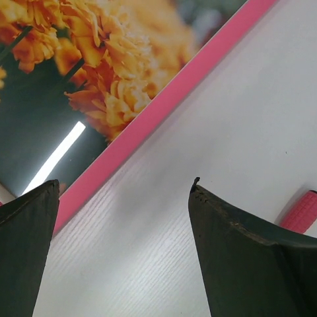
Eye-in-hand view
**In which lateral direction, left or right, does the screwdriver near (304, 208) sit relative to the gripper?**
Right

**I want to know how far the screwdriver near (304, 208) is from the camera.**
254 millimetres

